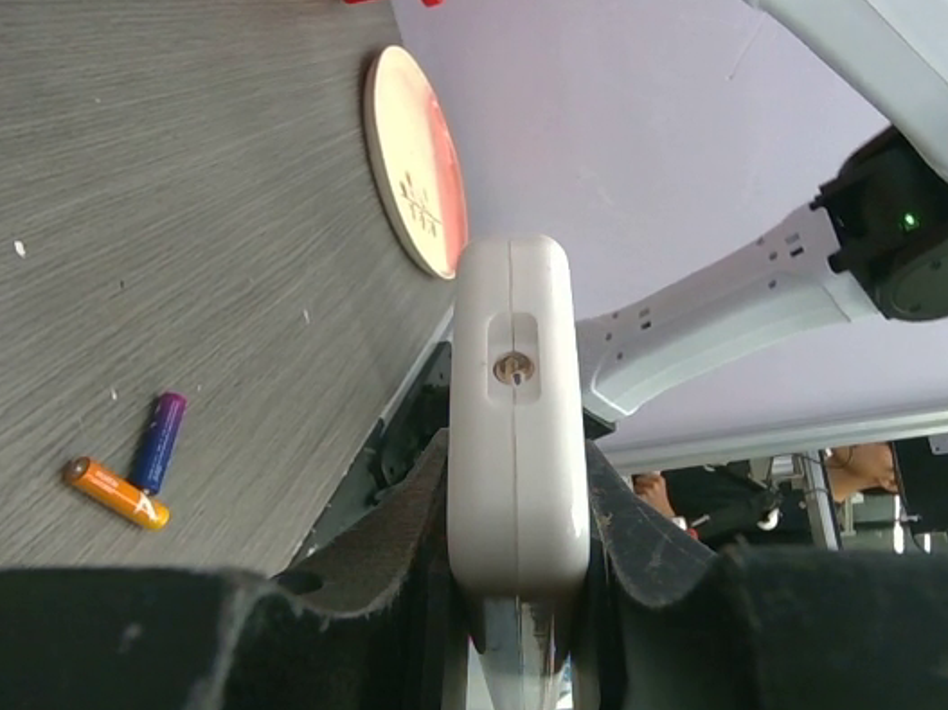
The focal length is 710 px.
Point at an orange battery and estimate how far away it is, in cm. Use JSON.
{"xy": [87, 473], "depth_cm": 24.5}
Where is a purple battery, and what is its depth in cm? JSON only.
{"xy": [162, 428], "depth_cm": 28.4}
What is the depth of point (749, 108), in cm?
71.2
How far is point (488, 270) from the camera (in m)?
0.101
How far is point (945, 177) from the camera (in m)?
0.330
